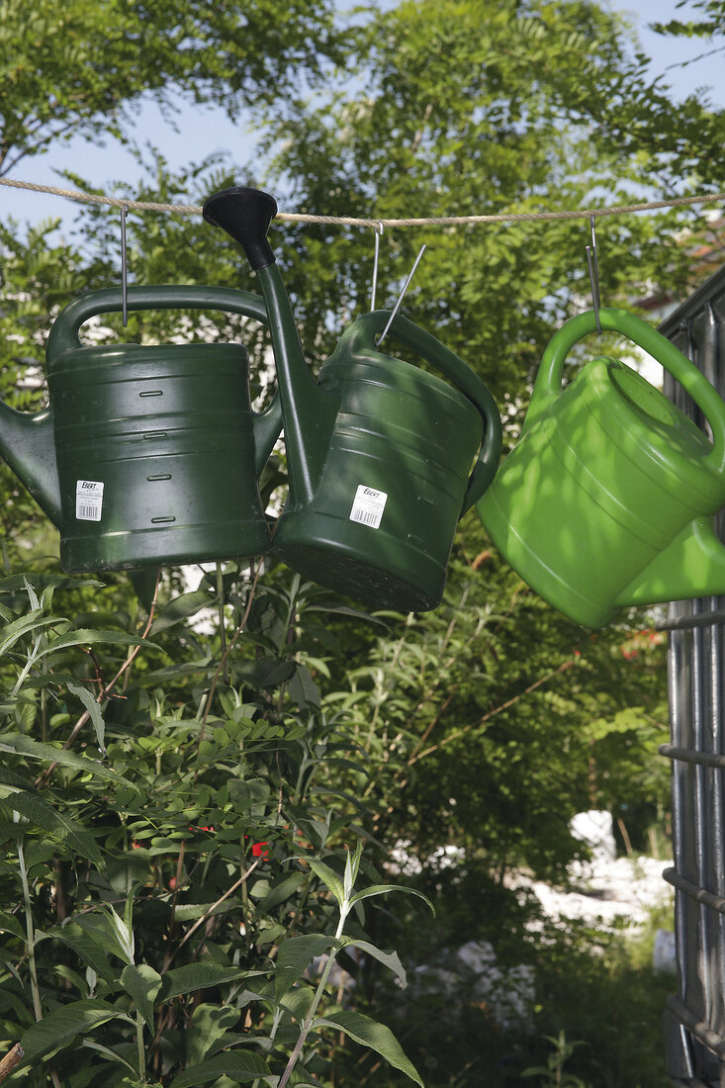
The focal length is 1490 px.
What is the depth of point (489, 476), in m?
1.933
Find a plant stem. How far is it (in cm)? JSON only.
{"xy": [29, 932], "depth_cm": 166.7}
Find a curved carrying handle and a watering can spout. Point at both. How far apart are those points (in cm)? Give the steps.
Curved carrying handle: pixel (170, 302), depth ~ 181.5 cm
Watering can spout: pixel (287, 341), depth ~ 176.2 cm
Difference in the image plane ~ 15.5 cm
Depth difference = 181.5 - 176.2 = 5.3 cm
Distance = sqrt(difference in the image plane**2 + depth difference**2) = sqrt(15.5**2 + 5.3**2) = 16.4 cm
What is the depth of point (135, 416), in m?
1.723
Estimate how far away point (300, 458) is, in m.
1.750
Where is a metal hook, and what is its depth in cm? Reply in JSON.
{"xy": [125, 267], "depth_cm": 175.0}
